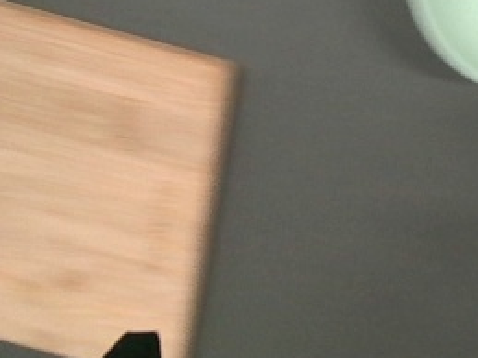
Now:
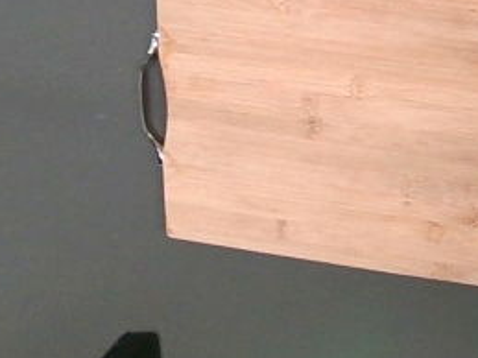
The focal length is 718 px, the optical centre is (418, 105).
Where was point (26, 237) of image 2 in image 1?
out of view
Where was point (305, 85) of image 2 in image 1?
out of view
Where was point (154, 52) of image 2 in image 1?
out of view
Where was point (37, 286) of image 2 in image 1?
out of view
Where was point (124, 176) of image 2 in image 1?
out of view
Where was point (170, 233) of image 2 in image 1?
out of view
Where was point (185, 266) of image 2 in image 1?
out of view
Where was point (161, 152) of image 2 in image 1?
out of view
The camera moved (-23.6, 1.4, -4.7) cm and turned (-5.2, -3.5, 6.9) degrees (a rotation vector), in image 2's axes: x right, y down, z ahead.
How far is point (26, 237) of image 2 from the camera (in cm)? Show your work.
In image 1: out of view, so can't triangulate
Estimated depth ≈ 61.9 cm
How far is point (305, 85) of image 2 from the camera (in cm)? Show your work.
In image 1: out of view, so can't triangulate
Estimated depth ≈ 52.6 cm
